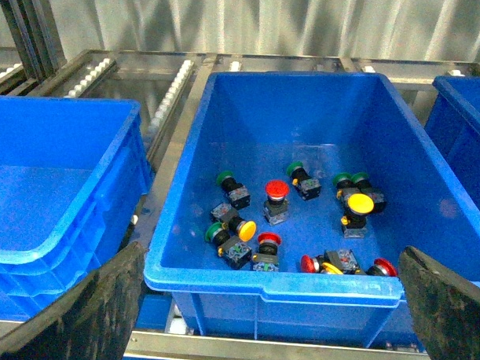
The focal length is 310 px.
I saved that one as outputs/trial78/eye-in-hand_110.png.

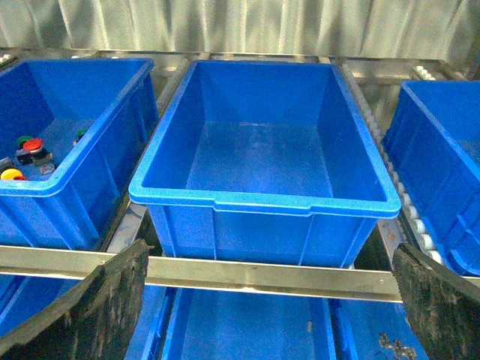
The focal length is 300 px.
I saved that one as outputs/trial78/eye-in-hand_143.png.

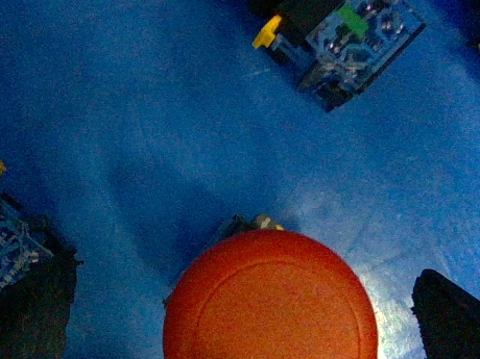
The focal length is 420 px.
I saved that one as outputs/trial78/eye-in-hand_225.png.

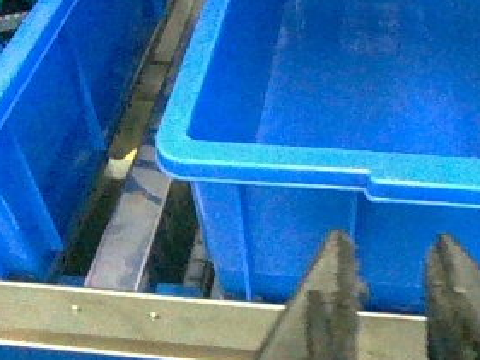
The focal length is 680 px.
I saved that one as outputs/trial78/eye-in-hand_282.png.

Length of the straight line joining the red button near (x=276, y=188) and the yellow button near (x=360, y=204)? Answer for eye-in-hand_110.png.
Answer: 0.138 m
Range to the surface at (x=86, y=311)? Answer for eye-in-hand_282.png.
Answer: 0.472 m
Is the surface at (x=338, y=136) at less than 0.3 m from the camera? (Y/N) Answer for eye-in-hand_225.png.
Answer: Y
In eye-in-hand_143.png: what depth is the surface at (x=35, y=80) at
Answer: 0.771 m
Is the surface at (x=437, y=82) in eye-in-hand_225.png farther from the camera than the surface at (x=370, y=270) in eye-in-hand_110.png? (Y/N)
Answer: N
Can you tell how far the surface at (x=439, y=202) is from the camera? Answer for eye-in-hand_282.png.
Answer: 0.335 m
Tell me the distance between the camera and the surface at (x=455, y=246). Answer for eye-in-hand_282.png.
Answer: 0.091 m
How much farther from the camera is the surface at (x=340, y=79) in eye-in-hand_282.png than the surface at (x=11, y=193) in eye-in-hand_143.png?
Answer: 0.267 m
